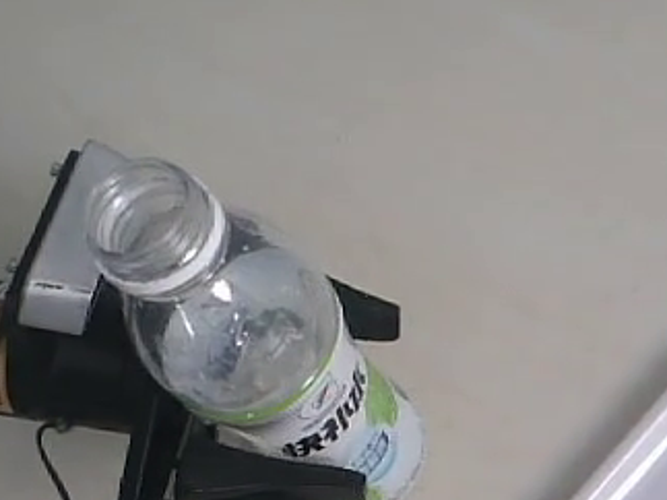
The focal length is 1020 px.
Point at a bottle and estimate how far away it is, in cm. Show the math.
Pixel: (238, 329)
Opposite edges: (189, 407), (313, 271)
Span in pixels = √((313 - 189)² + (407 - 271)²) = 184 px
Real span ≈ 5.6 cm
Distance = focal length × real span / span in pixels = 1020 × 5.6 / 184 = 31.0 cm
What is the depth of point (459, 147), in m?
0.563
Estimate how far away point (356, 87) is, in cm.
60.0
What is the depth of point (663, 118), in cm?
53.6
